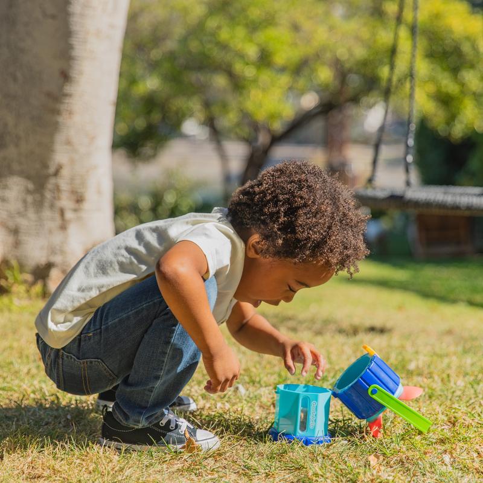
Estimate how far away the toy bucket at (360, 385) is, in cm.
209.6
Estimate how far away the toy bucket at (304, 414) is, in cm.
211.7
